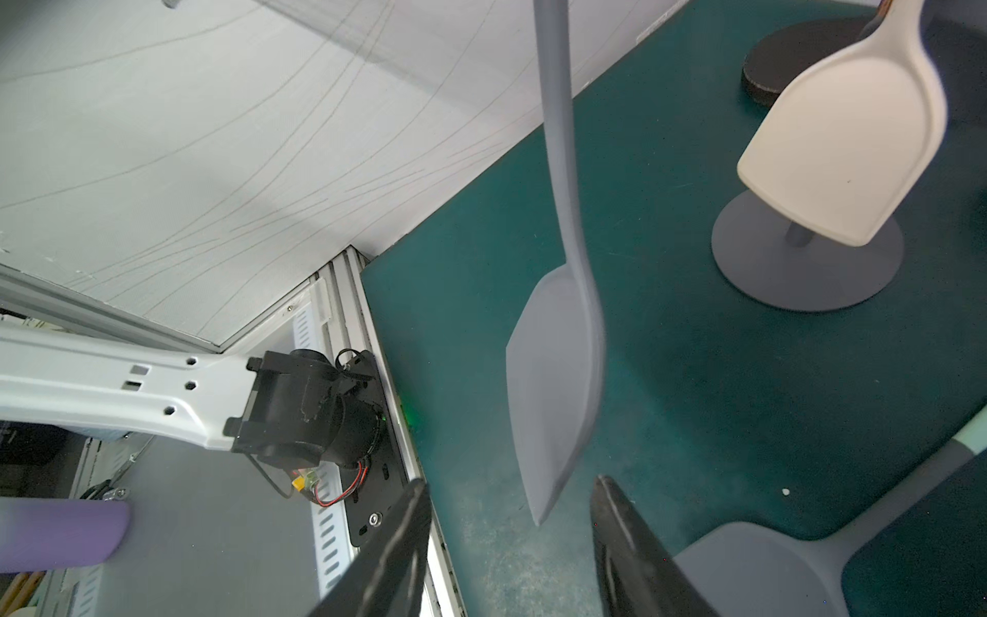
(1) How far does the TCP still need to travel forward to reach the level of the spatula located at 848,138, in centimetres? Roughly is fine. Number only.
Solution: 16
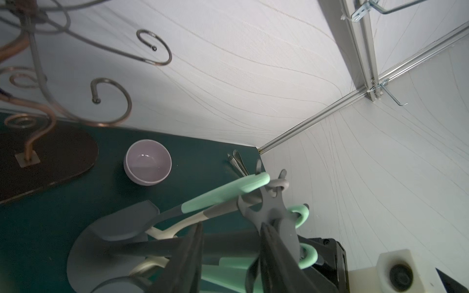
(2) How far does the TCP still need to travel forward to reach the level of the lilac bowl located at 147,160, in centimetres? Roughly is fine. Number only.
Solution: 32
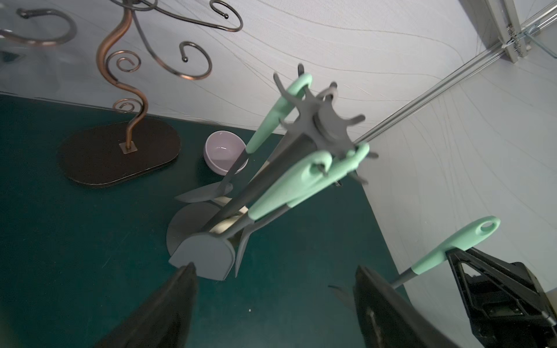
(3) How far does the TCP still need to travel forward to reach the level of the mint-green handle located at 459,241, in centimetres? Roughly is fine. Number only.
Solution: 13
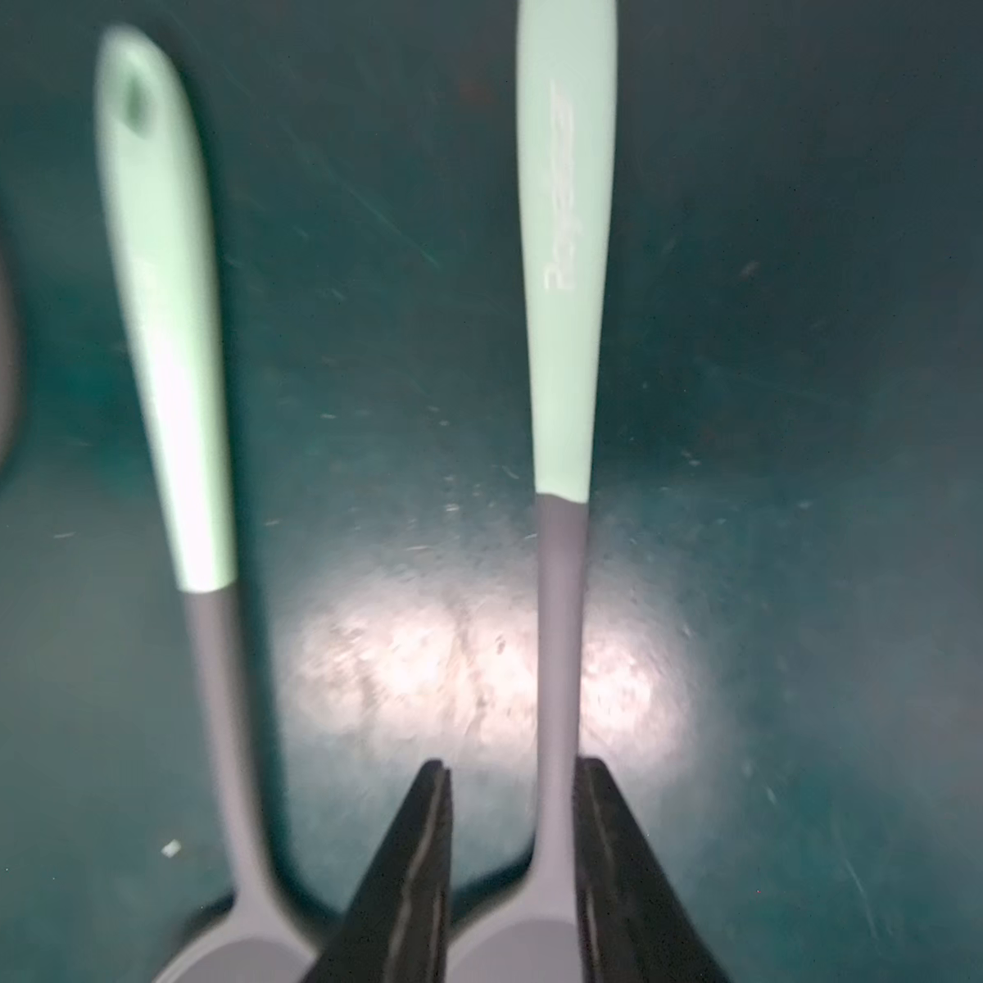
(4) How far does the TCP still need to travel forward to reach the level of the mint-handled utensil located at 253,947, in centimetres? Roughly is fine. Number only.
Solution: 3
